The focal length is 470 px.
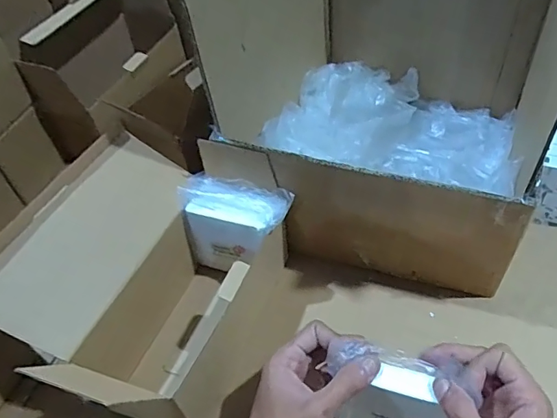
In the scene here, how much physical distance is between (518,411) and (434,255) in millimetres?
185

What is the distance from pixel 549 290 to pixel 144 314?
415 millimetres

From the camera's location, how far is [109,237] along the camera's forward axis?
0.497 meters

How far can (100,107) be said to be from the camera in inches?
24.08

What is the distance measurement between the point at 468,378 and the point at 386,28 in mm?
475

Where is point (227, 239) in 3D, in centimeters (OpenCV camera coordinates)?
(-5.0, 3.2, 49.2)

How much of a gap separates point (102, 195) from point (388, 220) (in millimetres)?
270

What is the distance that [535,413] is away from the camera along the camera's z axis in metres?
0.300

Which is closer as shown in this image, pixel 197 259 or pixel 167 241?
pixel 167 241

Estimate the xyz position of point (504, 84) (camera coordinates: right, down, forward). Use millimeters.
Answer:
(308, -170, 615)

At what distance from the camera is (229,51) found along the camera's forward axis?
1.453ft

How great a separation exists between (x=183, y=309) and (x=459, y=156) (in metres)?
0.360

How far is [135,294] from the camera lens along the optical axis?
0.435 m

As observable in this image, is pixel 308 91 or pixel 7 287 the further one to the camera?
pixel 308 91

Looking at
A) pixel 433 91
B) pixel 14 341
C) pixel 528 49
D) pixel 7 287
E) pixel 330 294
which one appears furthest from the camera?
pixel 433 91

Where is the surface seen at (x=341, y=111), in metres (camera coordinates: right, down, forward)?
(0.077, -0.117, 0.571)

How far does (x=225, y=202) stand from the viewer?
47.9cm

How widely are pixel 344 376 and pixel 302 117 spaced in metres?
0.353

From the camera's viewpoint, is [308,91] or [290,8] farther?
[308,91]

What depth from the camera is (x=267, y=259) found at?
0.530 m

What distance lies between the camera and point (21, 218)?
16.30 inches

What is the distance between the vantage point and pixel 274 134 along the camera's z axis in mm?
559

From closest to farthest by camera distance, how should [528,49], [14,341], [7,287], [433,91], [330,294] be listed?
[7,287] → [14,341] → [330,294] → [528,49] → [433,91]
